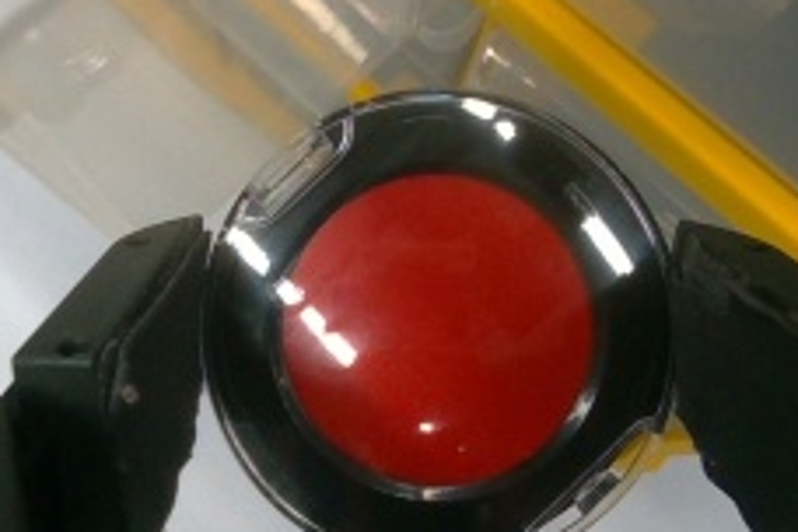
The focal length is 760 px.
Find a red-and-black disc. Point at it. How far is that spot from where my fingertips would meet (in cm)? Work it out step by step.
Where the fingertips would meet: pixel (418, 291), depth ~ 11.2 cm
Red-and-black disc: pixel (435, 337), depth ~ 8.7 cm
Ahead = object depth - fingertip depth = 8.7 - 11.2 = -2.5 cm
Right of the fingertips ~ 0.0 cm
Down from the fingertips ~ 0.3 cm
Straight-line distance = sqrt(ahead**2 + right**2 + down**2) = sqrt((-2.5)**2 + 0.0**2 + 0.3**2) = 2.5 cm
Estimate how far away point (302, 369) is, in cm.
8.9
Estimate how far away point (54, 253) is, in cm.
35.7
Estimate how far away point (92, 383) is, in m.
0.07
